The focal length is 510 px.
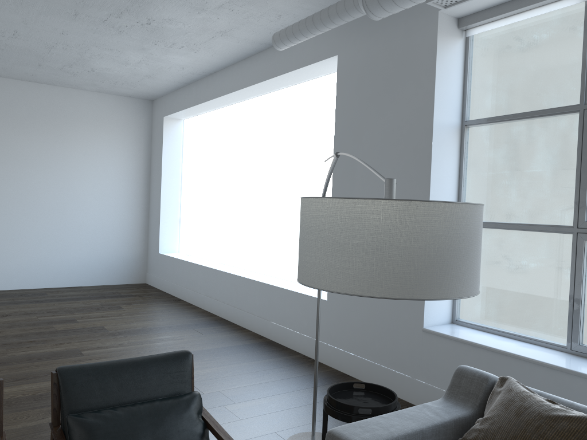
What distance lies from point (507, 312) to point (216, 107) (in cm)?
1071

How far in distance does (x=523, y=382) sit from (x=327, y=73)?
354 centimetres

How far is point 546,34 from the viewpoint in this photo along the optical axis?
49.0 ft

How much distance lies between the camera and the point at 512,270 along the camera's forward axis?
45.3ft

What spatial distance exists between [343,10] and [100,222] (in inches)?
248

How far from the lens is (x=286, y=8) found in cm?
456

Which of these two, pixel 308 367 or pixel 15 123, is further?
pixel 15 123

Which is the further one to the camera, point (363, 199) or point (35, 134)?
point (35, 134)

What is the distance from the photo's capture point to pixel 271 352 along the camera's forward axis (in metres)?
5.06

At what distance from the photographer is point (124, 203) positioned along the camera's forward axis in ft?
28.7

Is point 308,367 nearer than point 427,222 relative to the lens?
No

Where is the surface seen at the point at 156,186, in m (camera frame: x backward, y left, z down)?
(-8.72, 2.35, -0.57)

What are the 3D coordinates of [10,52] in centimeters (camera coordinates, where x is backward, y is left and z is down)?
(-630, 351, -208)

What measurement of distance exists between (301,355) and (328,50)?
9.69ft

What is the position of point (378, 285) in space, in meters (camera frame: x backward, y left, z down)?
(-1.03, -0.17, 0.13)

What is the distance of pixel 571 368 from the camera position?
2892 mm

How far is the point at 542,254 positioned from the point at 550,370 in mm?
12751

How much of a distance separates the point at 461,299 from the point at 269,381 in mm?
10902

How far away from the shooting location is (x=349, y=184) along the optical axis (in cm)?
452

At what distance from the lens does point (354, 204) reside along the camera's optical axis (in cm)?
105

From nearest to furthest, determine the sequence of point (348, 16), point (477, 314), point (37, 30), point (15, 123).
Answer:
point (348, 16) < point (37, 30) < point (15, 123) < point (477, 314)

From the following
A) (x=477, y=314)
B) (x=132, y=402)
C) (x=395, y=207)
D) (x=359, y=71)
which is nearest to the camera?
(x=395, y=207)

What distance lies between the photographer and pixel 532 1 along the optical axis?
11.0 ft
